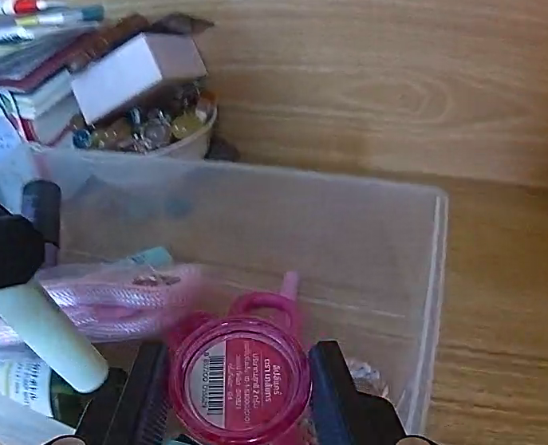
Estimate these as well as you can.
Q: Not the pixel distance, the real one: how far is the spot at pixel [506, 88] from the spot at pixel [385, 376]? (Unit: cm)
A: Estimated: 21.1 cm.
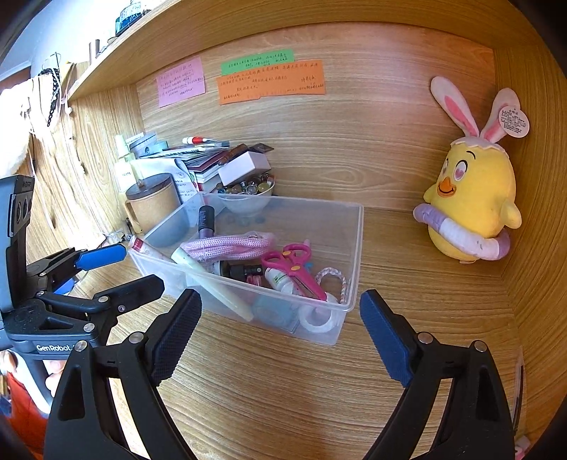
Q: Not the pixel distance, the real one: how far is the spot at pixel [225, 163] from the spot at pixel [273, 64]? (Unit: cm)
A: Estimated: 19.9 cm.
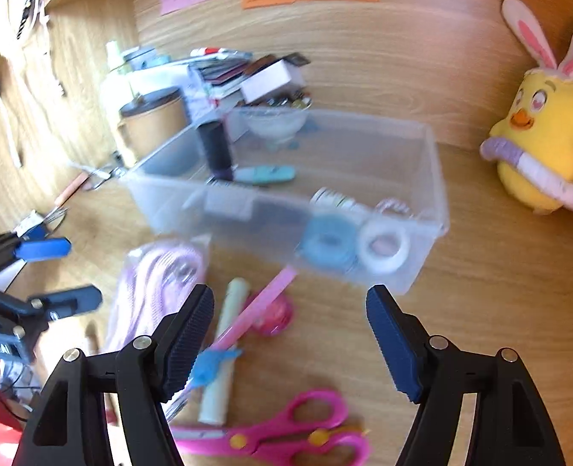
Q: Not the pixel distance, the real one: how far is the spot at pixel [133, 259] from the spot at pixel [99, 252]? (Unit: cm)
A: Estimated: 9.8 cm.
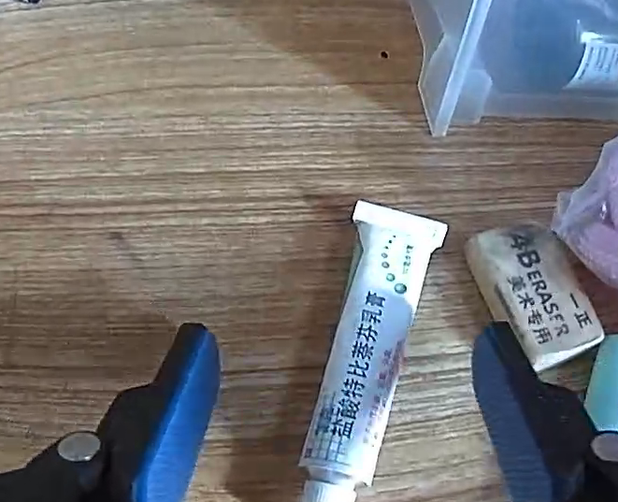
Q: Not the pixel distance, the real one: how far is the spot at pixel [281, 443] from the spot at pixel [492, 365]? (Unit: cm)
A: Estimated: 5.2 cm.
